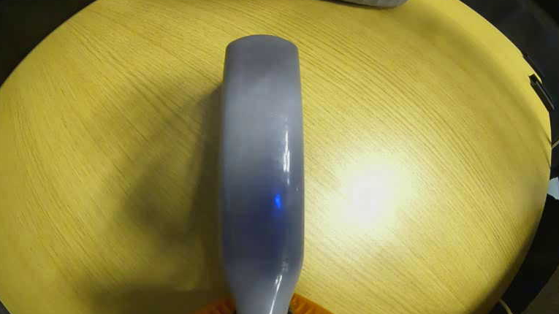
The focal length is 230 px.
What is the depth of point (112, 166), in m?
0.148
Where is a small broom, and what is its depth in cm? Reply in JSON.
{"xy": [263, 167], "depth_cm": 9.3}
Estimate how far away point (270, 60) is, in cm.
9.4
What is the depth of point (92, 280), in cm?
14.6
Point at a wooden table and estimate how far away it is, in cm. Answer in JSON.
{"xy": [90, 160], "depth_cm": 14.8}
